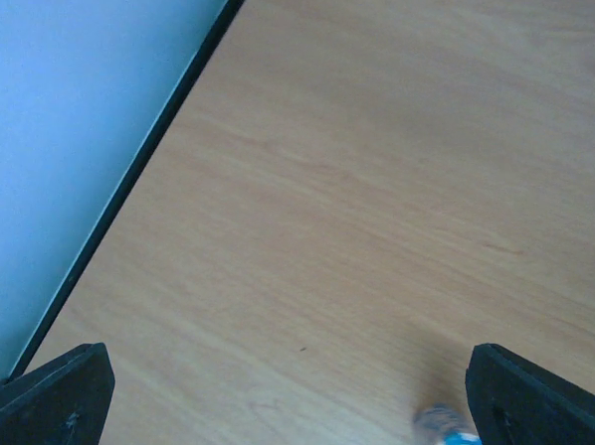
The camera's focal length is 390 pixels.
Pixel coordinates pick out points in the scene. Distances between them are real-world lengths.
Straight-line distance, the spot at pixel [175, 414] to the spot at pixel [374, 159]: 26.9 cm.
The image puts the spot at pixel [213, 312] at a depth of 32.6 cm.
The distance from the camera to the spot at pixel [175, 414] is 31.2 cm.
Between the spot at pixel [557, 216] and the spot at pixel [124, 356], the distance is 37.0 cm.
